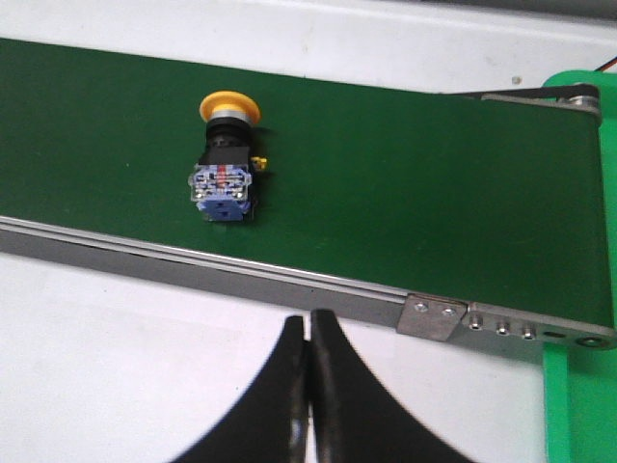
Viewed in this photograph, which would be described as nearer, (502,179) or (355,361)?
(355,361)

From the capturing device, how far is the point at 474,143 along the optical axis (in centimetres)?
31.3

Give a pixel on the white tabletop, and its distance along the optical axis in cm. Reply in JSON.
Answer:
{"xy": [126, 367], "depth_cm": 32.2}

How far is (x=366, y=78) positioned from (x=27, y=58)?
0.279 m

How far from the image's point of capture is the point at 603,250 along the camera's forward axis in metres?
0.276

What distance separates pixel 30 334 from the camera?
1.100 ft

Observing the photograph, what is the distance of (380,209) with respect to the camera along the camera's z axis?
0.293 m

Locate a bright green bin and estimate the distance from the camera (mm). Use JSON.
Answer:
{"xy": [578, 387], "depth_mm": 302}

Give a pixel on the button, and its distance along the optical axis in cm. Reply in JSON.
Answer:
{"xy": [227, 159], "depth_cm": 28.0}

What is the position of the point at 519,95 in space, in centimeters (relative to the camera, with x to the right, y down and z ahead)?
(15.2, -8.9, 34.1)

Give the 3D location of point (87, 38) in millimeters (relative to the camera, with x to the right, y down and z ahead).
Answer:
(-220, -184, 484)

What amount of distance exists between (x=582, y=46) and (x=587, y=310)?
11.80 inches

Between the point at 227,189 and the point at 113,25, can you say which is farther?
the point at 113,25

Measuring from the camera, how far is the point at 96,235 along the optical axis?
0.297 meters

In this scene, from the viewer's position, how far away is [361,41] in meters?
0.462

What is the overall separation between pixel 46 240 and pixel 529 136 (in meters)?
0.328

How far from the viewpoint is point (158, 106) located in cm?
33.7

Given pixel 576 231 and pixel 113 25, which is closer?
pixel 576 231

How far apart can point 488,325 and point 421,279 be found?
0.045 meters

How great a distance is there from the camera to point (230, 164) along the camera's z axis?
0.278 metres
